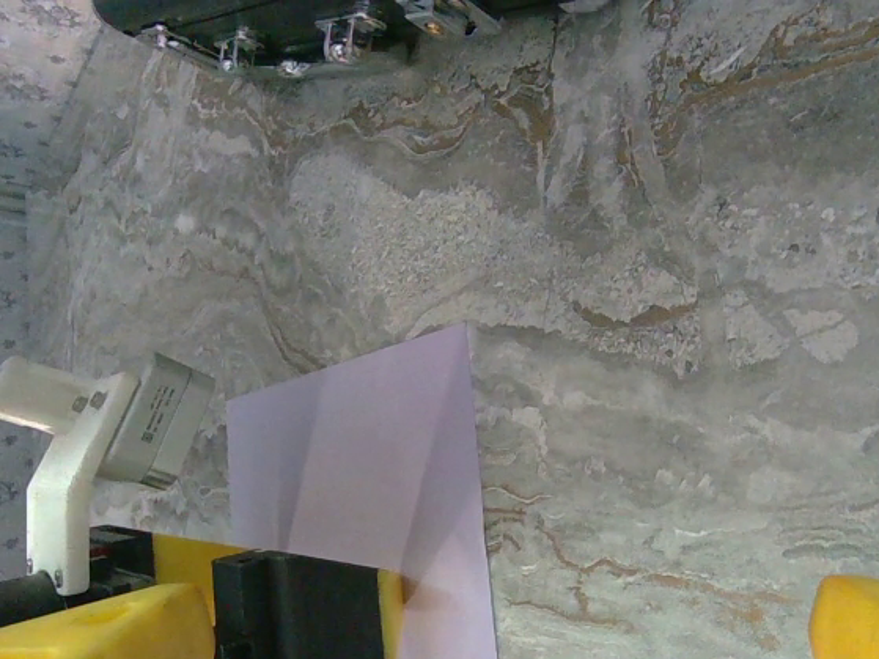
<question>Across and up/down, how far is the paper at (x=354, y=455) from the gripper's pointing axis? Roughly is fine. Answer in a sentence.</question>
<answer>The in-plane displacement from the gripper axis to the paper at (x=354, y=455) amounts to 65 mm left and 71 mm down.</answer>
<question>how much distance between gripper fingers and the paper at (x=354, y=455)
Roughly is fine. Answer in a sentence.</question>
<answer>From the end effector fingertips to the paper it is 183 mm.</answer>
